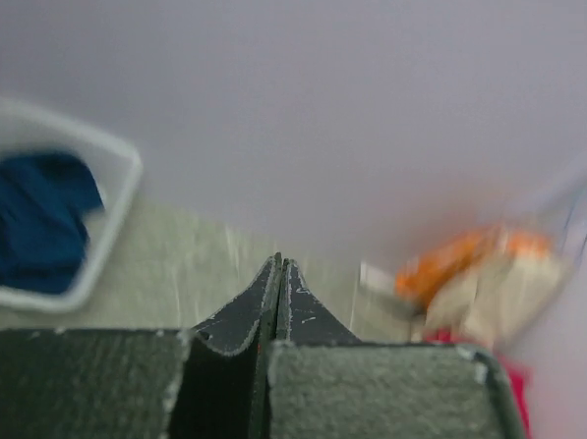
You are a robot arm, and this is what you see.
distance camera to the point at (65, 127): 0.682 m
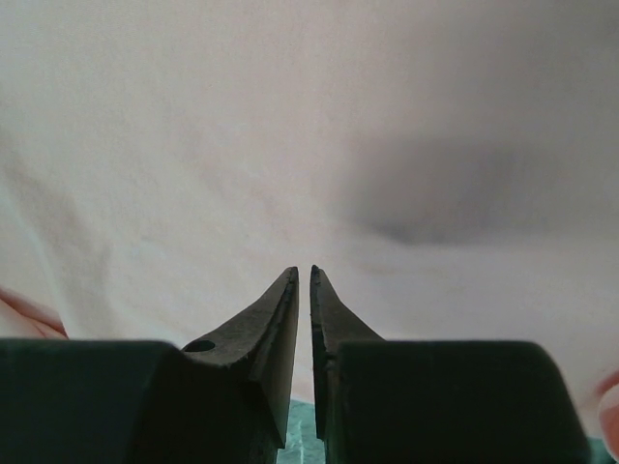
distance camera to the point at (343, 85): 0.154 m
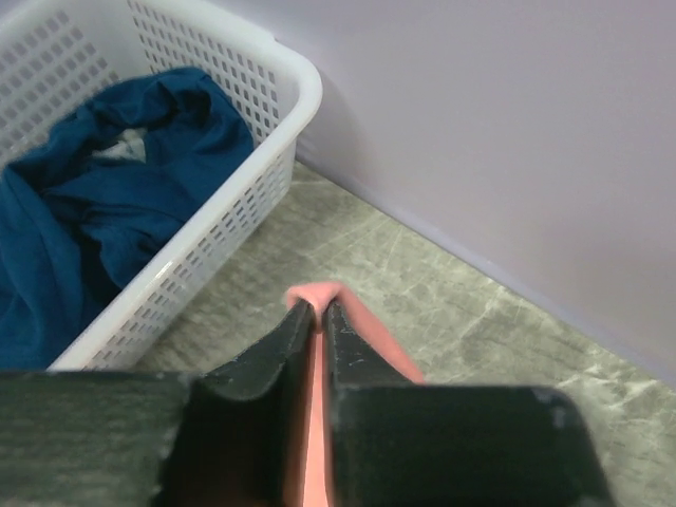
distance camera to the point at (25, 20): 0.314 m
